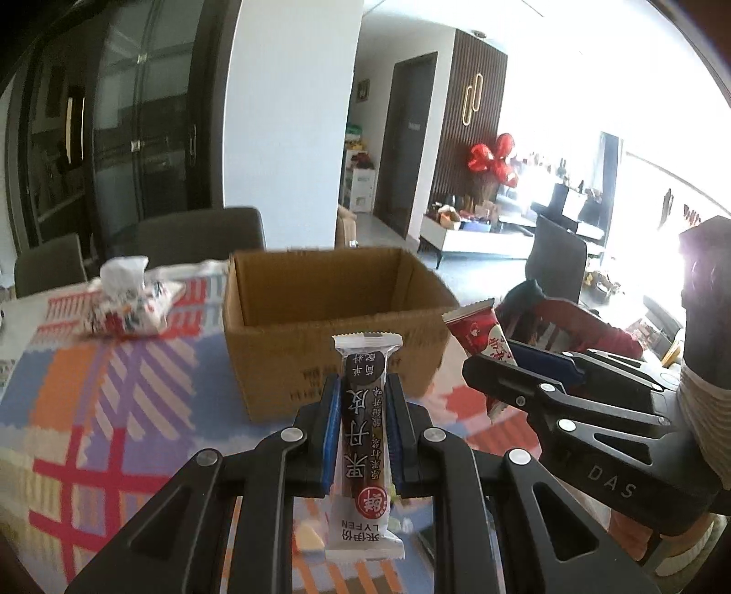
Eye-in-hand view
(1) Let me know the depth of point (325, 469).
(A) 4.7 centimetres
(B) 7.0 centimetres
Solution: B
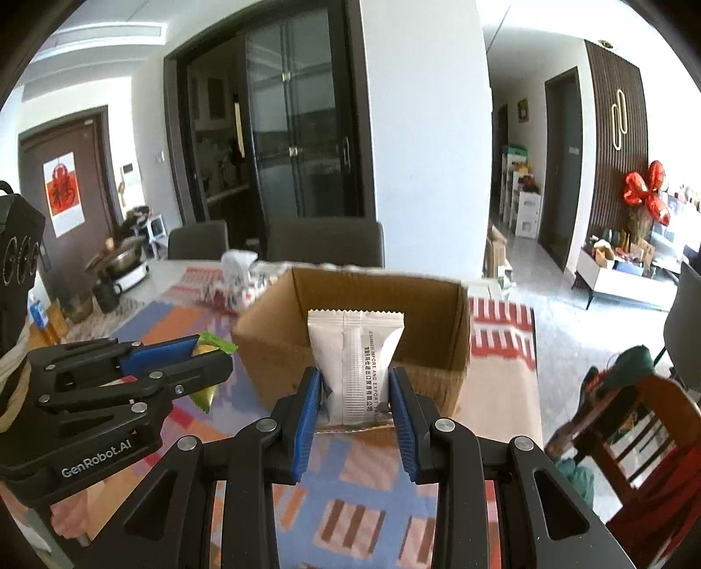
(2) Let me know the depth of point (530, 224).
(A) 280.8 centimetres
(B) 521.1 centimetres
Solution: A
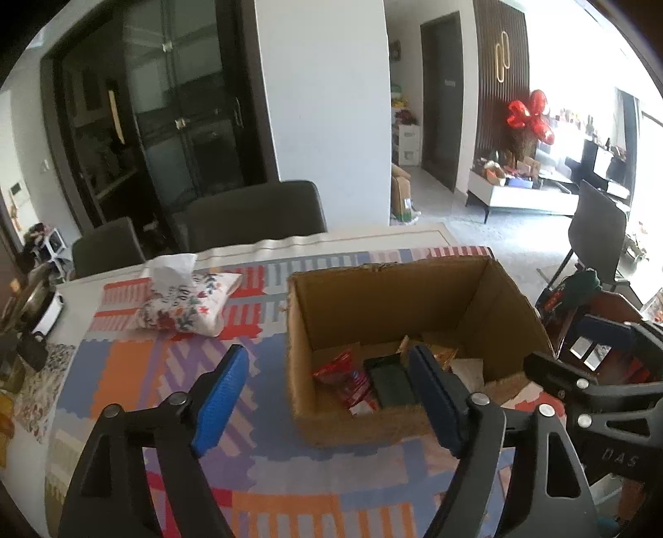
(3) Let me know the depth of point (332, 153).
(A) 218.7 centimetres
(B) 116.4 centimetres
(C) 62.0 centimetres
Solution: B
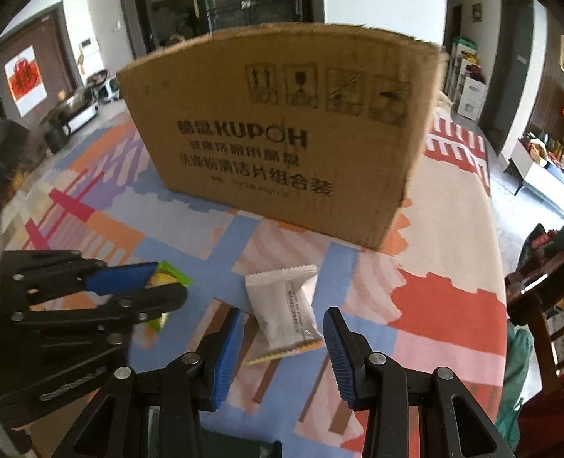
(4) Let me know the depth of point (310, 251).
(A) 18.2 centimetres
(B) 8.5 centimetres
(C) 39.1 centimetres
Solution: A
